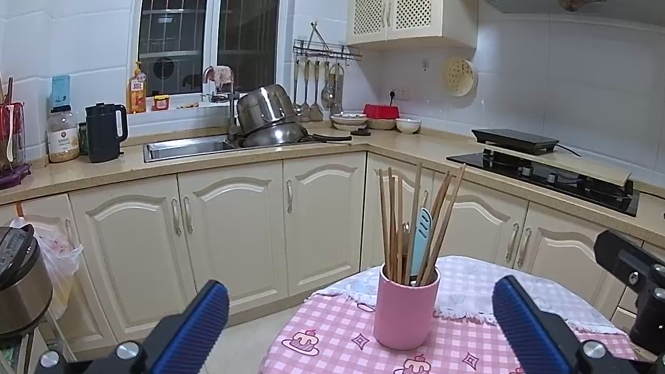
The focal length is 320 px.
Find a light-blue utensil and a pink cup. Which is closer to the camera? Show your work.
Light-blue utensil: at (424, 219), depth ~ 44.6 cm
Pink cup: at (404, 309), depth ~ 38.4 cm
Depths: 38.4 < 44.6
Closer: pink cup
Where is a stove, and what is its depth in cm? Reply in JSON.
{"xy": [561, 178], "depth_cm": 99.0}
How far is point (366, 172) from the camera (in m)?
1.539
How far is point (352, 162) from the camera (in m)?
1.476
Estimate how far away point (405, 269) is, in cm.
43.6
